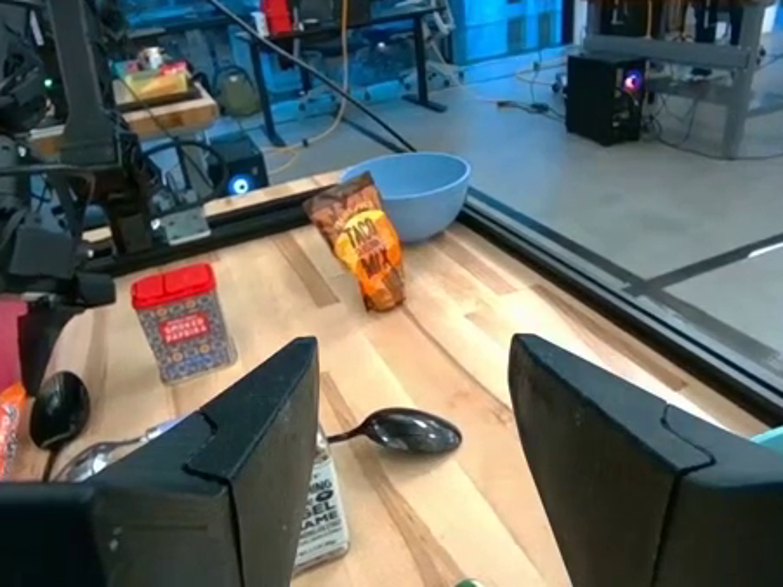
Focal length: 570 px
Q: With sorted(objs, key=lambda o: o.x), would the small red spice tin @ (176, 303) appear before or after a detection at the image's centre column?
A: Before
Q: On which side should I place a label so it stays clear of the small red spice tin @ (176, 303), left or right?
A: Right
